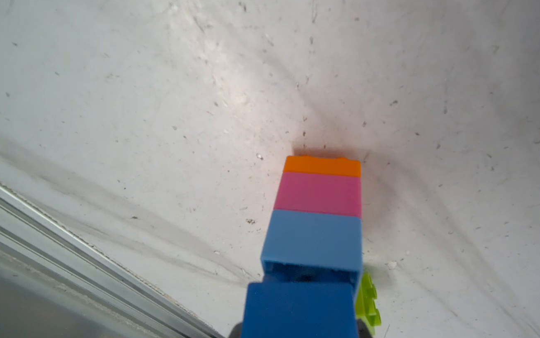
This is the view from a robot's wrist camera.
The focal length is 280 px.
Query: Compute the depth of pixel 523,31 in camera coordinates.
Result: roughly 3.0 inches
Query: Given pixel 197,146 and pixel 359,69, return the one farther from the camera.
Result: pixel 197,146
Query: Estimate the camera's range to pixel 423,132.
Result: roughly 4.0 inches
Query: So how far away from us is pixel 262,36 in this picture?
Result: roughly 3.5 inches
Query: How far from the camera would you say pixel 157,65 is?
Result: roughly 4.0 inches
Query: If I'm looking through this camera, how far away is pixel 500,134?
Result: roughly 3.8 inches
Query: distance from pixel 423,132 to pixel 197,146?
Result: roughly 3.6 inches
